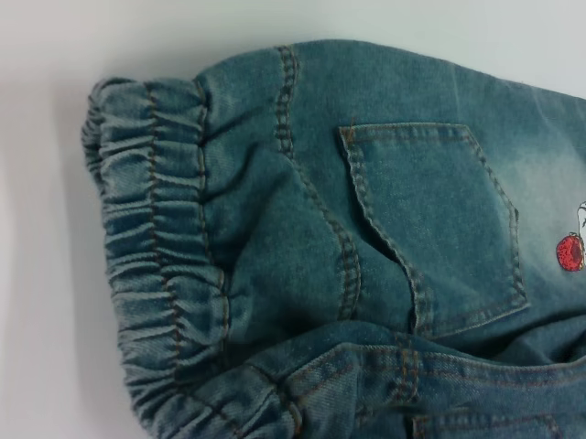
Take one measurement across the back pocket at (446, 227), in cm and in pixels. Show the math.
True size ≈ 11.1 cm
Opposite edges: (401, 123), (487, 322)
Size in pixels = √((487 - 401)² + (322 - 123)²) = 217 px
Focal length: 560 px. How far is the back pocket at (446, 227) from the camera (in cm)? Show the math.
Depth = focal length × true size / size in pixels = 560 × 11.1 / 217 = 28.6 cm
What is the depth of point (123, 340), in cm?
18.4
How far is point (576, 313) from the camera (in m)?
0.343
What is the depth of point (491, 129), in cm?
34.7
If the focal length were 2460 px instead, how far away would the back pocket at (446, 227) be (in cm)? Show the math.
Depth = focal length × true size / size in pixels = 2460 × 11.1 / 217 = 125.8 cm
